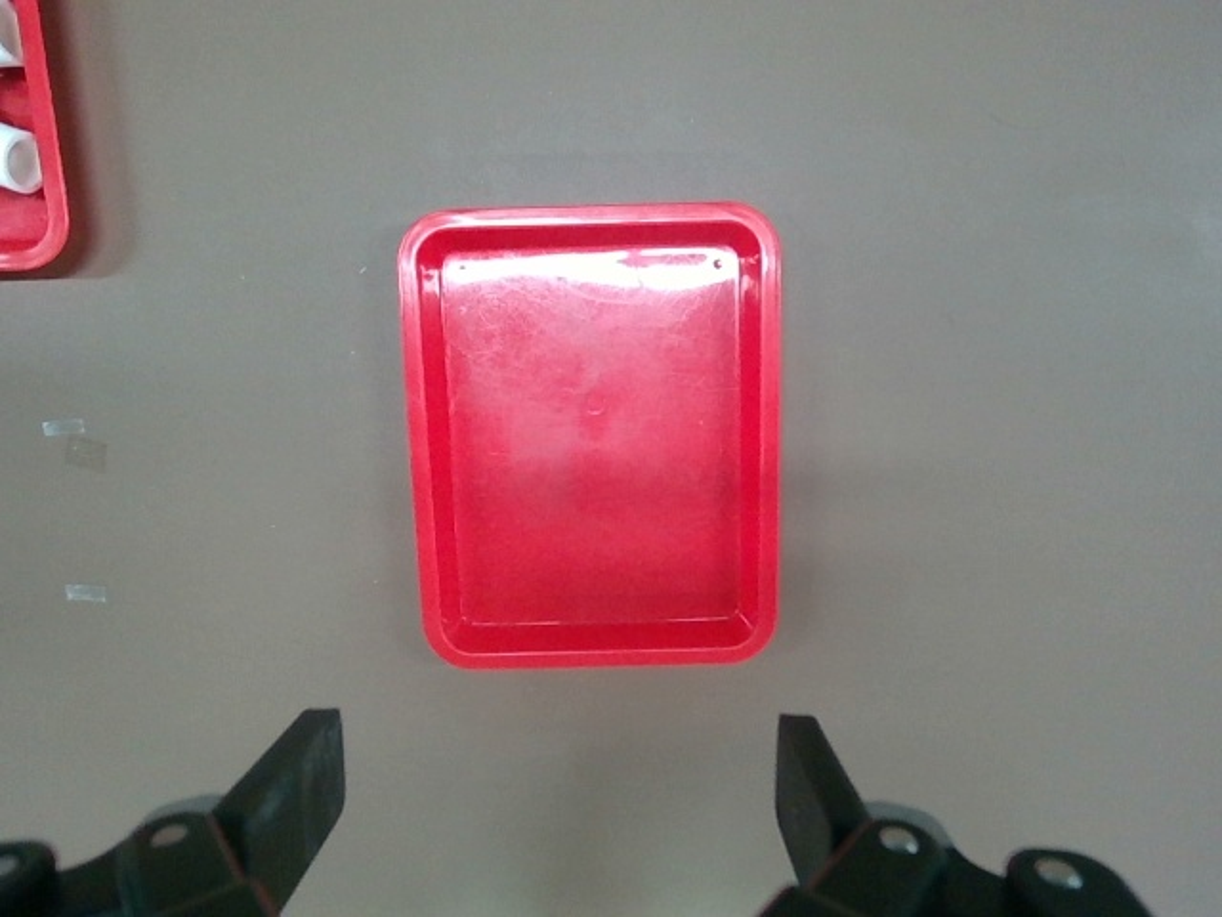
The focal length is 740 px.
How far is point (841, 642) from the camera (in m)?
0.582
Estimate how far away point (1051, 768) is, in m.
0.598
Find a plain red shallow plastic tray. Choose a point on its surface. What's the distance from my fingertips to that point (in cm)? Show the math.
Where the fingertips would meet: pixel (567, 730), depth: about 16.4 cm
Plain red shallow plastic tray: pixel (592, 348), depth: about 54.7 cm
Forward = object depth - fingertip depth = 54.7 - 16.4 = 38.3 cm
Right of the fingertips: about -0.6 cm
Down from the fingertips: about -14.3 cm
Distance = sqrt(forward^2 + right^2 + down^2) = sqrt(38.3^2 + (-0.6)^2 + (-14.3)^2) = 40.9 cm
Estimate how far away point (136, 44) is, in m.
0.516
